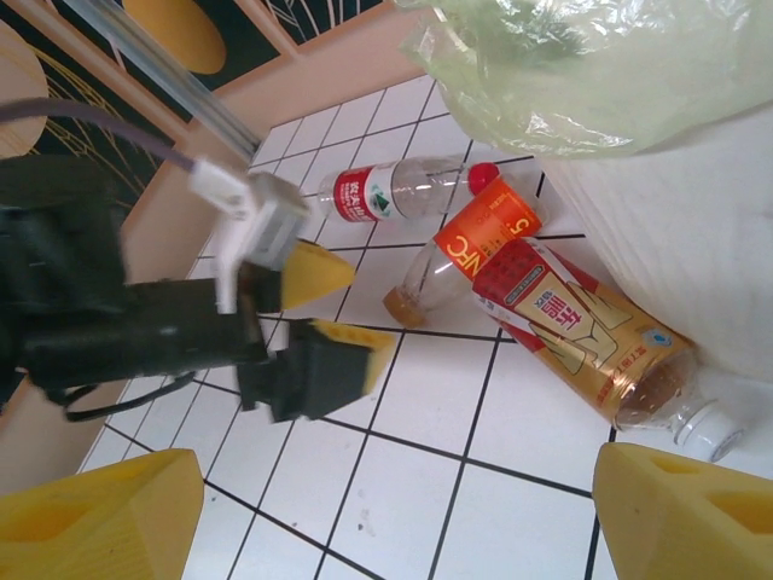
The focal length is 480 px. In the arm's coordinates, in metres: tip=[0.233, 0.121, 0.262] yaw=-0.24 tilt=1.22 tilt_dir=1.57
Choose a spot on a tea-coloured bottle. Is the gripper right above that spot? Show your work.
Tea-coloured bottle: pixel (580, 334)
Where the gripper would land: below the image
Error right in the image ≈ 0.015 m
Error up in the image ≈ 0.130 m
Image right, in the arm's axes = (cos(yaw), sin(yaw)) = (cos(-0.24), sin(-0.24)) = (0.971, -0.238)
Image up, in the arm's axes = (-sin(yaw), cos(yaw)) = (0.238, 0.971)
Move = error right × image right + error up × image up = 0.015 × (0.971, -0.238) + 0.130 × (0.238, 0.971) = (0.046, 0.123) m
New position = tip + move = (0.233, 0.121) + (0.046, 0.123) = (0.279, 0.244) m
Length of the move = √(0.046² + 0.123²) = 0.131 m
Lined up (within 0.02 m)? 0.131 ≥ 0.02, so no
